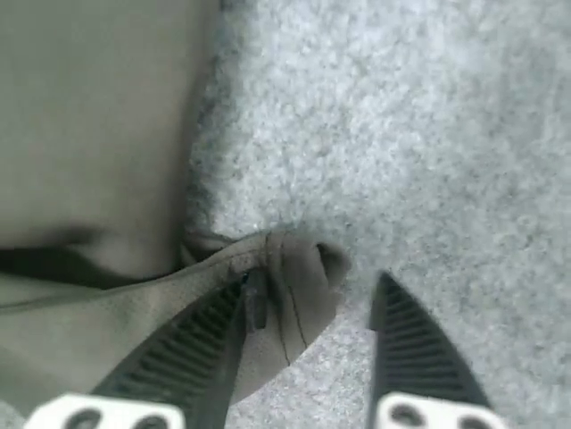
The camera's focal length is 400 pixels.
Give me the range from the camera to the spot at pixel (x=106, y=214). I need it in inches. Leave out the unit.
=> 4.7
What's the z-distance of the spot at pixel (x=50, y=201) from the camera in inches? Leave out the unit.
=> 4.6
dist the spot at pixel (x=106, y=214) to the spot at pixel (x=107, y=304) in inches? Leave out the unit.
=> 1.1
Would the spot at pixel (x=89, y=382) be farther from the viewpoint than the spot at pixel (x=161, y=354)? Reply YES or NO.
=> YES
